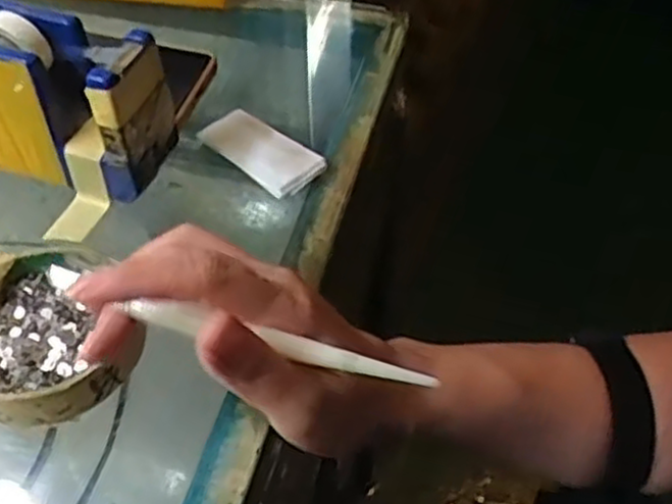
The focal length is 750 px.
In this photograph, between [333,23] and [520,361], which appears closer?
[520,361]

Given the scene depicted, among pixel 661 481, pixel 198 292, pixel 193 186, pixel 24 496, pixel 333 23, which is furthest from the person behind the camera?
pixel 193 186

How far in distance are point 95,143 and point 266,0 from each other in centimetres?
22.2

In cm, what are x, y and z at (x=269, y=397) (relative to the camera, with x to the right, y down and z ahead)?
(-2.3, 5.1, 26.5)

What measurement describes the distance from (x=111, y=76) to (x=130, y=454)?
0.247 m

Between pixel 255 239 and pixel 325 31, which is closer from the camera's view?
pixel 325 31

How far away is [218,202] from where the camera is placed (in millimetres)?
667

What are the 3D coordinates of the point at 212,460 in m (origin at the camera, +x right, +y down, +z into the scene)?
(-0.051, 0.086, 0.311)

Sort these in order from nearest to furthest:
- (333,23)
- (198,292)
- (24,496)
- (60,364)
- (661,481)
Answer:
(198,292), (60,364), (661,481), (24,496), (333,23)

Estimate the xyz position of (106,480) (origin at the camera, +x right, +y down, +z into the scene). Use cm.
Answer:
(-14.2, 14.1, 47.0)

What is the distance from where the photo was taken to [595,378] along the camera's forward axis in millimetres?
347

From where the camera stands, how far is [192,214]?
0.664 m

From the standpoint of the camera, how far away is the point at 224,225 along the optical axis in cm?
67.5

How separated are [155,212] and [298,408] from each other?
1.383 feet

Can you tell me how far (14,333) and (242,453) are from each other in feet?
0.382

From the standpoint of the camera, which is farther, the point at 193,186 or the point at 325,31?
the point at 193,186

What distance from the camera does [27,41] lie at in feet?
1.215

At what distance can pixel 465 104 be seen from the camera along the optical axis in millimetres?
1213

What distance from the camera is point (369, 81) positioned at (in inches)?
18.96

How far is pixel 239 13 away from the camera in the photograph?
0.545 metres

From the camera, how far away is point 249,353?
0.842 ft

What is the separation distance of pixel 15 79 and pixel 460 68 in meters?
0.911

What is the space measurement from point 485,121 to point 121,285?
107.3 centimetres
